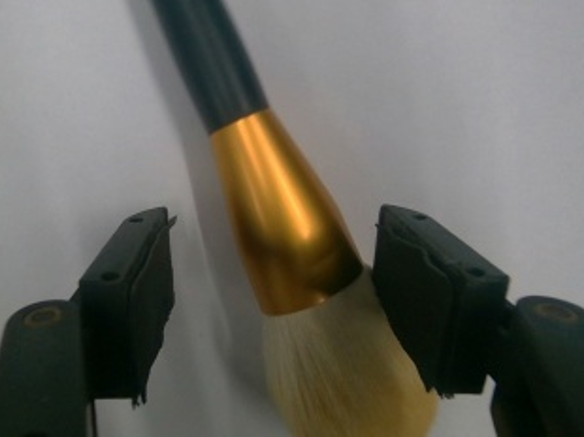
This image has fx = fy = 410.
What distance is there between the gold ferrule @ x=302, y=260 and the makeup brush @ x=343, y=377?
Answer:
0.025 m
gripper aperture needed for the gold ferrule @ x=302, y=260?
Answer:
0.021 m
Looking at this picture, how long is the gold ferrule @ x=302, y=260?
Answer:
0.040 m
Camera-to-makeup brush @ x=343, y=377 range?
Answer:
0.083 m
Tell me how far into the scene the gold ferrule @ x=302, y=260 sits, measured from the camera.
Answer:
0.083 m
